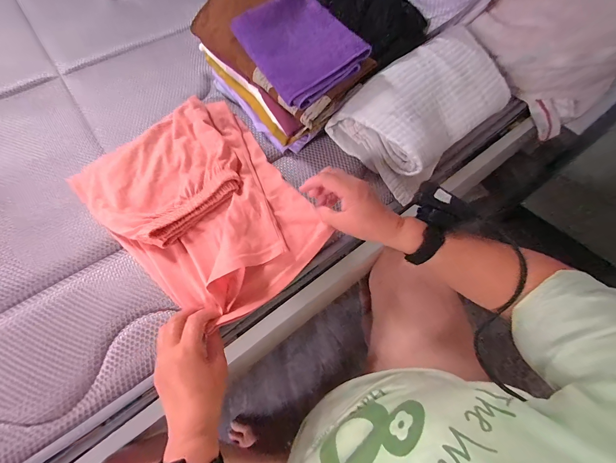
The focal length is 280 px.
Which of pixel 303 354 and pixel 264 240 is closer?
pixel 264 240

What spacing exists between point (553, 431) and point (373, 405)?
0.613 feet

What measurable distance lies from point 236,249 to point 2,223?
36.5 centimetres

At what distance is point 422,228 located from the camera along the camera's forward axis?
0.34 meters

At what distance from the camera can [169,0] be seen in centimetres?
75.1

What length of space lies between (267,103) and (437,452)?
18.30 inches

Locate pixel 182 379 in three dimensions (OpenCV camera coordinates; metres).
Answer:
(-0.129, 0.151, 0.286)

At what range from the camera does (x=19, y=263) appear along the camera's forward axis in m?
0.40

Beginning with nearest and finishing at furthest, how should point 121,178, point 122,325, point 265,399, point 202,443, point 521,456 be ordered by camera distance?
1. point 521,456
2. point 202,443
3. point 122,325
4. point 121,178
5. point 265,399

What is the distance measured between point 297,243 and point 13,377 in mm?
382

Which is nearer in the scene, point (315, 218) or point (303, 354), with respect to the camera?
point (315, 218)

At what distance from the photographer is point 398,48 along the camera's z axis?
1.575ft

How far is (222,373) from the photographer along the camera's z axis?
1.029ft

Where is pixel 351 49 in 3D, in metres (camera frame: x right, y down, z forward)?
(0.060, -0.249, 0.384)

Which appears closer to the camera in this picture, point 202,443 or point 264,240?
point 202,443

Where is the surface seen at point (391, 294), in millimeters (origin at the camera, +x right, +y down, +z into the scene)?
(143, 108, 481)

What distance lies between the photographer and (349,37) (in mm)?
390

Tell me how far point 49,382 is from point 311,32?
1.860 ft

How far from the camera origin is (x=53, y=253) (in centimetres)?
42.0

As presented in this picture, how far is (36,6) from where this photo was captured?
637 millimetres

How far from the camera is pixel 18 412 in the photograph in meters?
0.32

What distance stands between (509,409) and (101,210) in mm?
537

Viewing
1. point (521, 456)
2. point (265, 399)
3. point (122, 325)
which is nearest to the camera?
point (521, 456)
